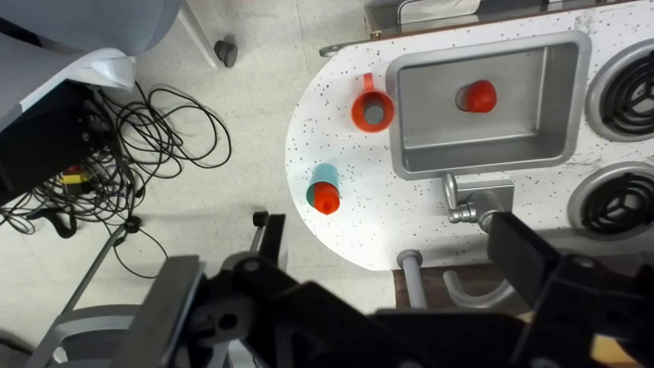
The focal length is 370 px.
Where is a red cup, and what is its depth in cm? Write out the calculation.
Pixel: (373, 108)
Edge pixels: (356, 98), (394, 112)
Size in pixels = √((394 − 356)² + (112 − 98)²) = 40 px
Actual size ≈ 5.2 cm
Depth = focal length × actual size ÷ size in pixels = 370 × 5.2 ÷ 40 = 48.1 cm
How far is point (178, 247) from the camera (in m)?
1.418
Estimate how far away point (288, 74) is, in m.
1.075
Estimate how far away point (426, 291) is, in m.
0.592
